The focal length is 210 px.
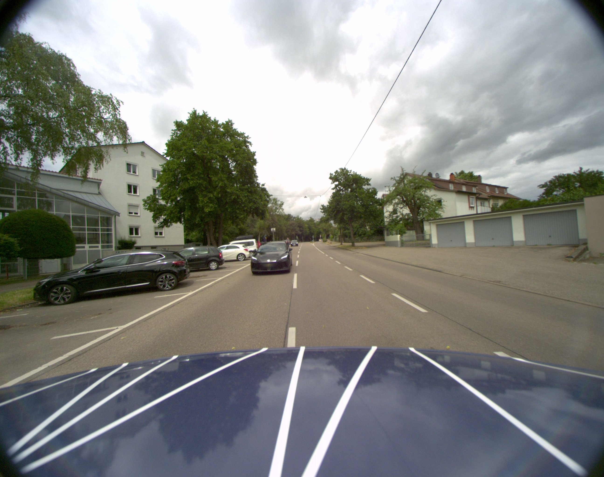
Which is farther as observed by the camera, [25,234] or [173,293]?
[25,234]

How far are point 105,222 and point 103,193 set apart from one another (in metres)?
5.40

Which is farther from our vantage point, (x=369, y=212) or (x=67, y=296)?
(x=369, y=212)

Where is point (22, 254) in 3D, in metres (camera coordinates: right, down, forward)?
(-15.06, 0.73, 11.38)

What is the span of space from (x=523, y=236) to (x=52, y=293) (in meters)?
23.8

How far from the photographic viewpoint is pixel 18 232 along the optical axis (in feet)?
37.2

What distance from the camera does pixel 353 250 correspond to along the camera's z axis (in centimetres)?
2565

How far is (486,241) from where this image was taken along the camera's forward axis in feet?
53.2

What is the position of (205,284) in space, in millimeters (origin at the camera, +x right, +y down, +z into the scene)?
(-4030, 1791, 8755)

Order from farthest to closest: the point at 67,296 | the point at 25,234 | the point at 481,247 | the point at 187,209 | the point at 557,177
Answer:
the point at 557,177 → the point at 187,209 → the point at 481,247 → the point at 25,234 → the point at 67,296

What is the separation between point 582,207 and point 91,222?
40.0m

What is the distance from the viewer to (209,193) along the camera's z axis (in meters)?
19.7

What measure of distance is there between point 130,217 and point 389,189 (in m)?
33.3

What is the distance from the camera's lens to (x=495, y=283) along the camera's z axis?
22.6 ft

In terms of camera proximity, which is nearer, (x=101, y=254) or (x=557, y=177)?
(x=101, y=254)

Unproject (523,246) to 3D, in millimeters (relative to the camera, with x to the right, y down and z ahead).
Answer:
(15025, 352, 14452)

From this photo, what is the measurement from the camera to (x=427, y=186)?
2601 centimetres

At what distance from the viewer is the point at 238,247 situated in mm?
17569

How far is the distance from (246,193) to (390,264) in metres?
14.3

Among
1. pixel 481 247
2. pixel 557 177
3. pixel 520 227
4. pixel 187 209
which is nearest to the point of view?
pixel 520 227

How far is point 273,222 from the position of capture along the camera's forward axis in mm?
49493

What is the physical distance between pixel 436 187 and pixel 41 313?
122 feet

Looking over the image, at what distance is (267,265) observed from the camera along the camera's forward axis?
30.6 feet
